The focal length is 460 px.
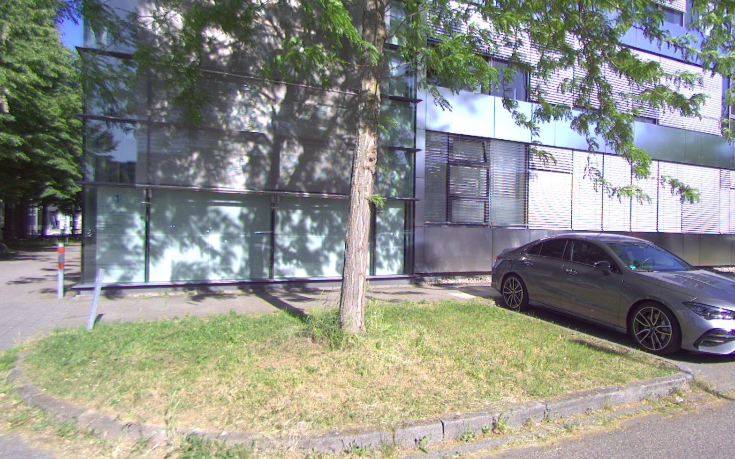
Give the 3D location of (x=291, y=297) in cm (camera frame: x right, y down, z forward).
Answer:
(-131, 114, 823)

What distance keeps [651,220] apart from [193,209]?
44.5ft

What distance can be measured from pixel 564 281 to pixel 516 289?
121 cm

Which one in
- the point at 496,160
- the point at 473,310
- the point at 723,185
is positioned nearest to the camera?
the point at 473,310

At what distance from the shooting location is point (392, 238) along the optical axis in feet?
34.9

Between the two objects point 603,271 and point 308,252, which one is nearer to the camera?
point 603,271

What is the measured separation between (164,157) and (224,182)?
1048mm

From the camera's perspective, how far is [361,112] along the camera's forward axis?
5194 millimetres

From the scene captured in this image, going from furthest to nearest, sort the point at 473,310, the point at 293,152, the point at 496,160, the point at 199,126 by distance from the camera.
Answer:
the point at 496,160 → the point at 293,152 → the point at 199,126 → the point at 473,310

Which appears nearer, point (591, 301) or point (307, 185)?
point (591, 301)

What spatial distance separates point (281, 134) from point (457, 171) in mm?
4904

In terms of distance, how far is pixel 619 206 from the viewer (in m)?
13.7

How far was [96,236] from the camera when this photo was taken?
8449 millimetres

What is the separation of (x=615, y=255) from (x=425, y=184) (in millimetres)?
5066

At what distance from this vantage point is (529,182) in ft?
40.7

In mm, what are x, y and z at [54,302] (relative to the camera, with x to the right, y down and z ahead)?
(-4802, 1084, 7478)

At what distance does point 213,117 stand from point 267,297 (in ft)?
10.9

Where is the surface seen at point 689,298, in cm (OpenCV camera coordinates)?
(387, 80, 528)

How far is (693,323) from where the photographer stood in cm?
518

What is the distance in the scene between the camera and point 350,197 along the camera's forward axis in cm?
523

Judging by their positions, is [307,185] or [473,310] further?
[307,185]

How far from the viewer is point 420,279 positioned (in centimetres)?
1063

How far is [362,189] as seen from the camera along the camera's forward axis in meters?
5.18
